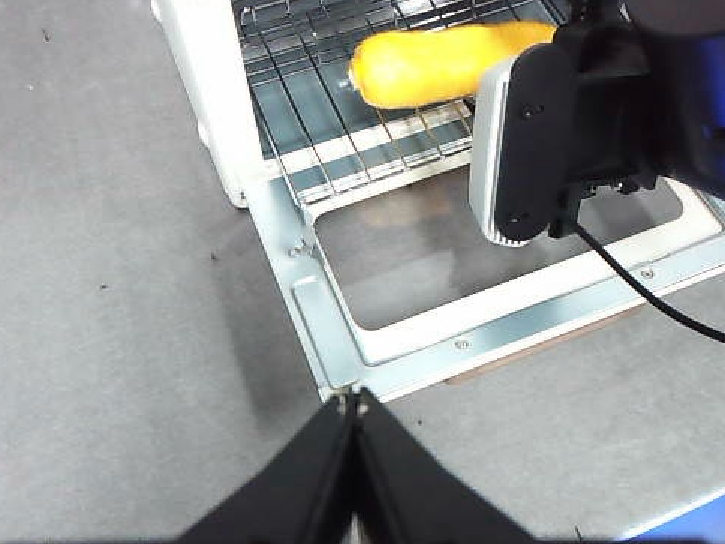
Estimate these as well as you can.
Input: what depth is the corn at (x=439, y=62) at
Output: The corn at (x=439, y=62) lies at roughly 391 mm from the camera.
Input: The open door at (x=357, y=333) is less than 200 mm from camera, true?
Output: no
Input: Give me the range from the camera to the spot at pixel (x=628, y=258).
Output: Judging by eye, the spot at pixel (x=628, y=258) is 404 mm from the camera.
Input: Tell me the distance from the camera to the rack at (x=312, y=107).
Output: Along the camera's viewing axis, the rack at (x=312, y=107) is 450 mm out.
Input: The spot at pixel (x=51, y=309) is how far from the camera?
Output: The distance from the camera to the spot at pixel (x=51, y=309) is 439 mm.
